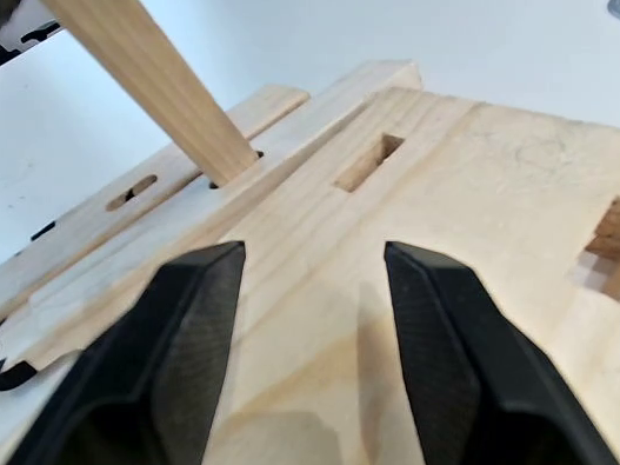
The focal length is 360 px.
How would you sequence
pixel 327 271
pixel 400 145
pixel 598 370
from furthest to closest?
pixel 400 145
pixel 327 271
pixel 598 370

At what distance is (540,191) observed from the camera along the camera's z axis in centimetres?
11.3

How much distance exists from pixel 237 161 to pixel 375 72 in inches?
3.61

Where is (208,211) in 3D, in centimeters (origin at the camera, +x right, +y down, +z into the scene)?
(-4.4, -0.9, 15.4)

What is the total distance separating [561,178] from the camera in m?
0.11

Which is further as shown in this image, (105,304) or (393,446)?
(105,304)

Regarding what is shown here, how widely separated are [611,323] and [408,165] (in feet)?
0.25

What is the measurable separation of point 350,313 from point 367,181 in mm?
55

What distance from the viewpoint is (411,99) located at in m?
0.16

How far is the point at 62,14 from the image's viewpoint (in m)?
0.10

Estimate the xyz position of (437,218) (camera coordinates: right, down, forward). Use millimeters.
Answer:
(41, -5, 117)

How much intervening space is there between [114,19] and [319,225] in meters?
0.09

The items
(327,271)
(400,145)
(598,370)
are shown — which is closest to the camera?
(598,370)

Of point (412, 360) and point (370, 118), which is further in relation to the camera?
point (370, 118)

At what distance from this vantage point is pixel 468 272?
74 millimetres

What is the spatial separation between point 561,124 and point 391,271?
91 millimetres

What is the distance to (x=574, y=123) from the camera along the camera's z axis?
128 mm

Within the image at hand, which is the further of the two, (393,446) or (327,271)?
(327,271)

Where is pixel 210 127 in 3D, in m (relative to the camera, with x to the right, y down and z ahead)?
(-0.041, -0.043, 0.148)

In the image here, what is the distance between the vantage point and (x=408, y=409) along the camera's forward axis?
3.26 inches

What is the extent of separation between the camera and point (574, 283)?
93mm

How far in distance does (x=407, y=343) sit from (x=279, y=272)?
0.05 meters

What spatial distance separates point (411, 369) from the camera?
79mm
